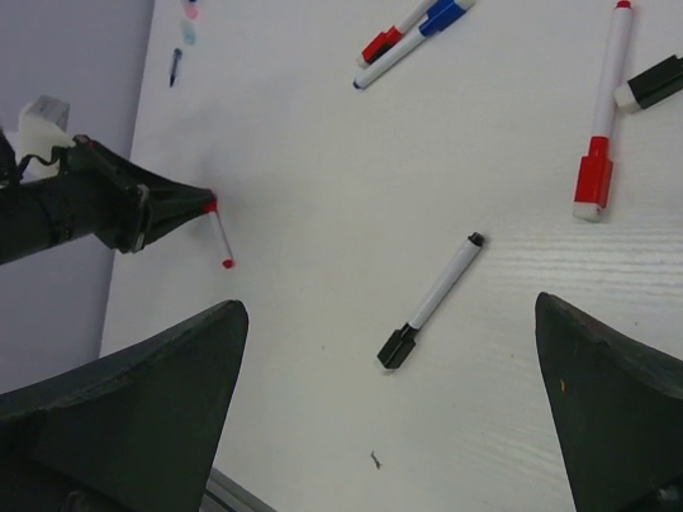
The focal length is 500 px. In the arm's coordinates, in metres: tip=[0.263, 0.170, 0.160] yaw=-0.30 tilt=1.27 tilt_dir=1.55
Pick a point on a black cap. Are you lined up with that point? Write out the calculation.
Black cap: at (399, 345)
Where the gripper would land if lowered straight down: (587, 338)
Gap right in the image: about -0.116 m
Gap up in the image: about 0.005 m
Image right, in the arm's axes = (cos(yaw), sin(yaw)) = (cos(-0.30), sin(-0.30)) = (0.955, -0.296)
Image up, in the arm's axes = (-sin(yaw), cos(yaw)) = (0.296, 0.955)
Move = gap right * image right + gap up * image up = -0.116 * (0.955, -0.296) + 0.005 * (0.296, 0.955) = (-0.109, 0.039) m
New position = tip + move = (0.263, 0.170) + (-0.109, 0.039) = (0.154, 0.209) m
Distance to move = sqrt((-0.109)^2 + 0.039^2) = 0.116 m
Lined up (within 0.02 m)? 0.116 >= 0.02, so no
